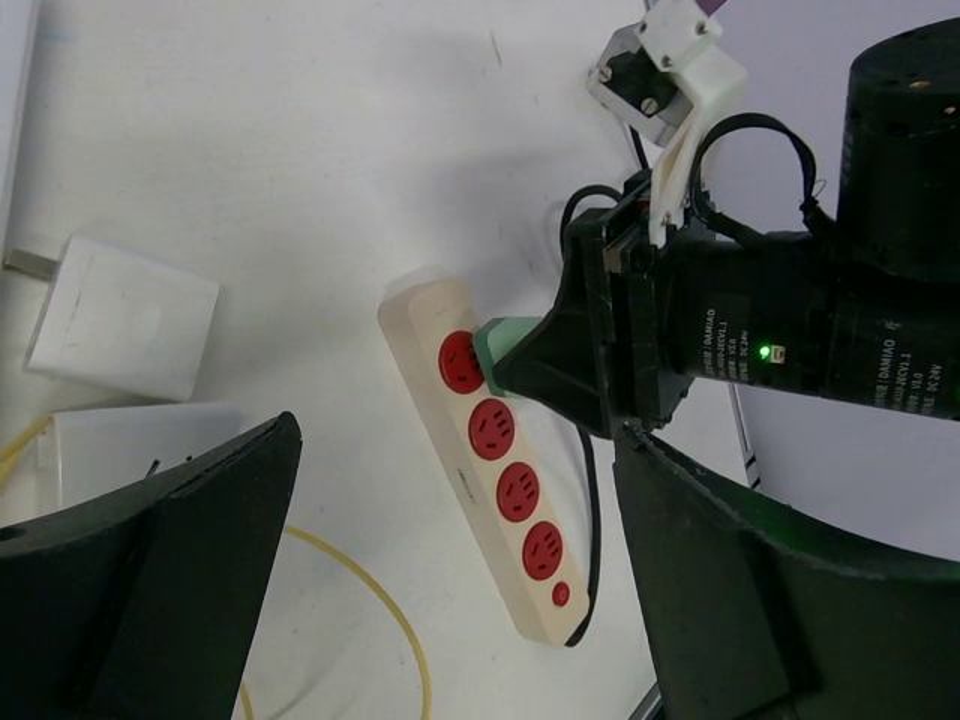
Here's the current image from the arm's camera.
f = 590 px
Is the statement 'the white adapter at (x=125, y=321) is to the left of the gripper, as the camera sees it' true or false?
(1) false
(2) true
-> 2
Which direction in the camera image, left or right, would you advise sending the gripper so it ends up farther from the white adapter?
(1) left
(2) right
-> 2
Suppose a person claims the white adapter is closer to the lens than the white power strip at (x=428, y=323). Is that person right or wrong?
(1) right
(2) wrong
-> 1
